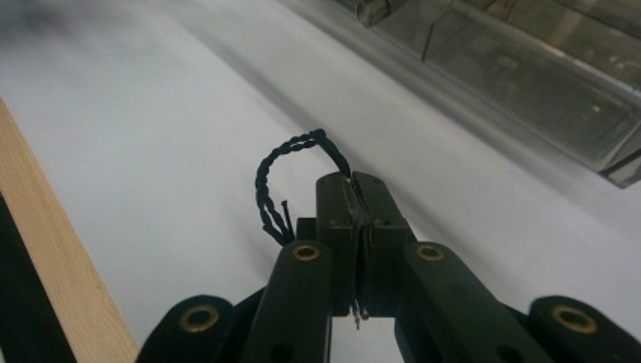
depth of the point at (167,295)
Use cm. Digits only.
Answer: 16.0
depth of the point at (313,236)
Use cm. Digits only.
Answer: 8.6
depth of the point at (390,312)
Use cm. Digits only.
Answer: 7.9
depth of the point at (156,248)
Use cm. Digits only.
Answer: 17.1
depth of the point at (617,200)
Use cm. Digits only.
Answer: 17.1
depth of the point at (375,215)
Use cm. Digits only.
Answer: 8.3
